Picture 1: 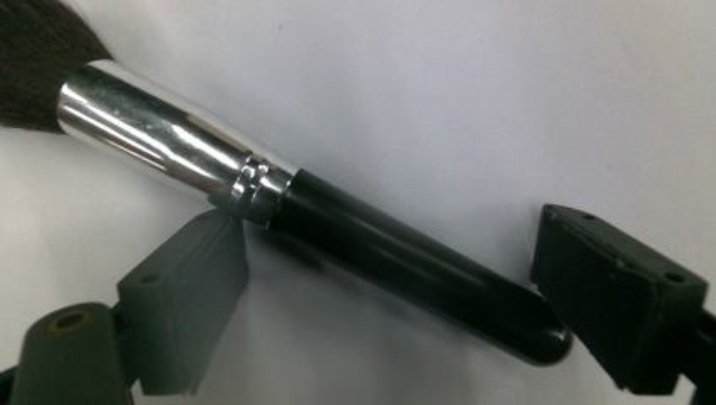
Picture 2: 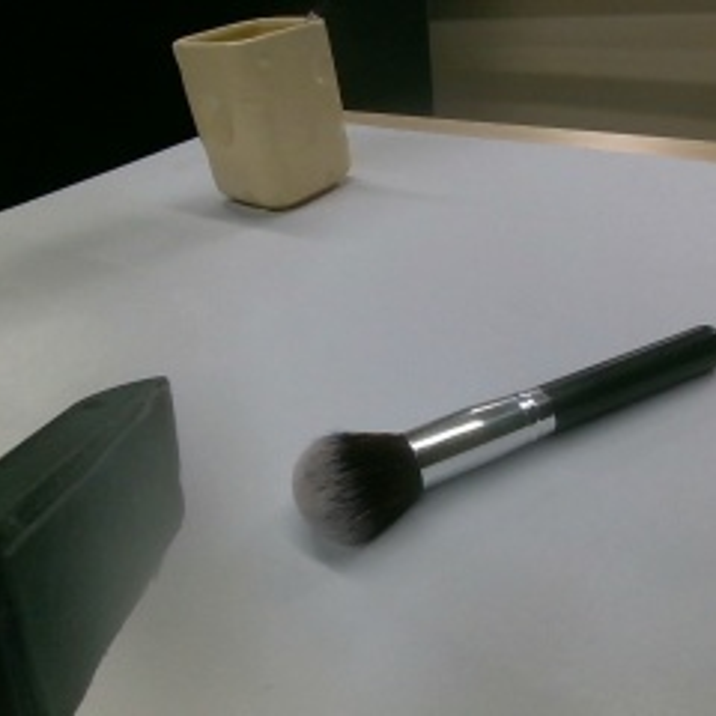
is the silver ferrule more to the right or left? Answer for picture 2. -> right
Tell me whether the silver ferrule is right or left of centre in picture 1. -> left
